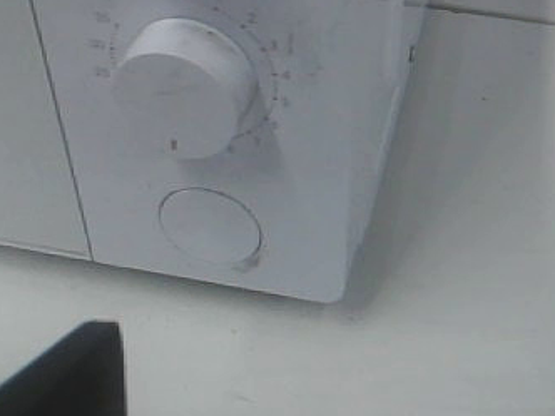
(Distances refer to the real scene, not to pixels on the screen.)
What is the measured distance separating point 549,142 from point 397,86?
0.088 meters

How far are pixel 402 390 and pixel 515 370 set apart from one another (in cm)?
4.3

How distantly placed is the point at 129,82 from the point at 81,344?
0.433 feet

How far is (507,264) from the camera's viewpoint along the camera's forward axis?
334 millimetres

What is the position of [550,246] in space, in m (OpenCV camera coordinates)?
(0.114, 0.016, 0.342)

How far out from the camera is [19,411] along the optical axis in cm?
9.3

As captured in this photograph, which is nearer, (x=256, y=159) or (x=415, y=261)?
(x=256, y=159)

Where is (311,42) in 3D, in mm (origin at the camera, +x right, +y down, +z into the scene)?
(9, -45, 225)

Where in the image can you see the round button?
(211, 231)

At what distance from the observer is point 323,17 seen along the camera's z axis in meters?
0.219

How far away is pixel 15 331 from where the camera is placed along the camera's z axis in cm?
31.2

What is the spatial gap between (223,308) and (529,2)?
0.288 meters

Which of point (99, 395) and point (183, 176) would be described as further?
point (183, 176)

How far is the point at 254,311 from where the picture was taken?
0.318 meters

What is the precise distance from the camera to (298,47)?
228 millimetres

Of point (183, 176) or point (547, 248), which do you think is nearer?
point (183, 176)

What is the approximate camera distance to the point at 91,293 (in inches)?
12.79

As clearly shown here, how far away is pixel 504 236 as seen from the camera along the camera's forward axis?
0.346 m
